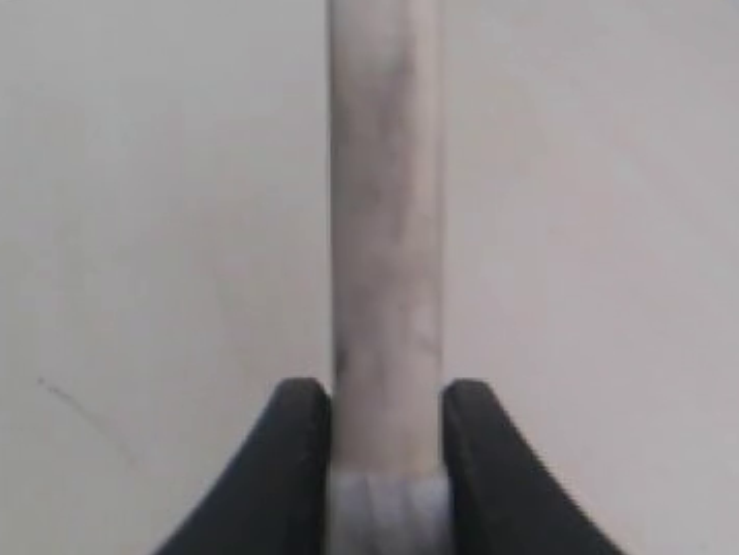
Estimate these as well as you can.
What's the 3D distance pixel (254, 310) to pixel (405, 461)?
33.0 centimeters.
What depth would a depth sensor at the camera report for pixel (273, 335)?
40.5 centimeters.
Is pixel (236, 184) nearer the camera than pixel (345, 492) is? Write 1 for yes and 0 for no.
0
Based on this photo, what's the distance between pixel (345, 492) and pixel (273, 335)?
31.5 centimeters.
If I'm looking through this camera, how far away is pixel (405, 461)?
9.1 centimeters.
